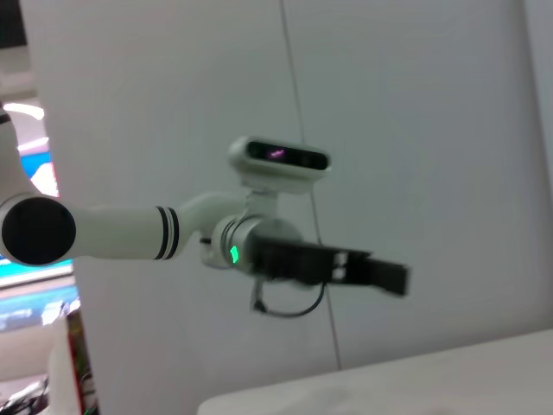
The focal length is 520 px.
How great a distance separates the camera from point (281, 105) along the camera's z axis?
75.1 cm

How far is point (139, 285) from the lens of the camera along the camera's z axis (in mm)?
771

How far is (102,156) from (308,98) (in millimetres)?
305

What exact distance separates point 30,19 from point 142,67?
164mm

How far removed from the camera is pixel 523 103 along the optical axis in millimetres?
766

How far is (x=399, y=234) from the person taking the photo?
781 mm

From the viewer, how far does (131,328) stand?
0.78 metres

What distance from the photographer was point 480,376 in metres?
0.69

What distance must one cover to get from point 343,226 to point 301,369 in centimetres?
22.7

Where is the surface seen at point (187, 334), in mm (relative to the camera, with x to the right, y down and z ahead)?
(-140, 186, 781)

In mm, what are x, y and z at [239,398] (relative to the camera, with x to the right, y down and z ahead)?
(-60, 266, 739)

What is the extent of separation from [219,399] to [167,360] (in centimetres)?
10.1

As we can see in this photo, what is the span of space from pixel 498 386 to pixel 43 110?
70.6 cm

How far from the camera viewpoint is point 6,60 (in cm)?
321.6

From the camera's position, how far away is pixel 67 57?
2.412ft

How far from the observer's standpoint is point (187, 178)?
757mm

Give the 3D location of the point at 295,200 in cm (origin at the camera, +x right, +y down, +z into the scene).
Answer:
(2.0, -1.3, 76.7)

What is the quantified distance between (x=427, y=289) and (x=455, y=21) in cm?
39.1
